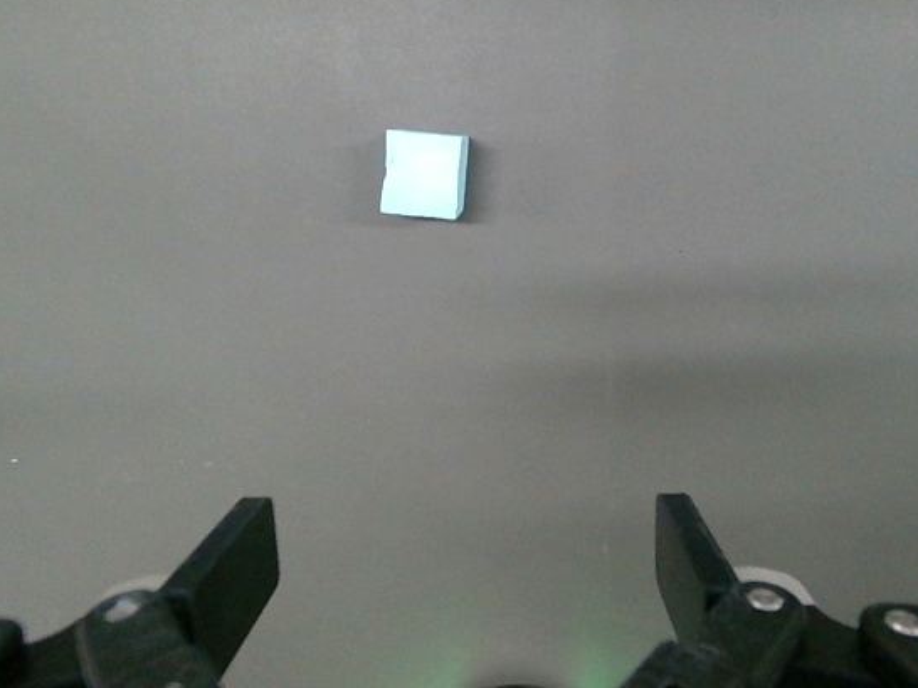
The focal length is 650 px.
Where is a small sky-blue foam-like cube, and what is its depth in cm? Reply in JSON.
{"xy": [424, 184], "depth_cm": 51.5}
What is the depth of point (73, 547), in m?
0.639
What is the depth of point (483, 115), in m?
0.532
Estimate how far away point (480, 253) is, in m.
0.560
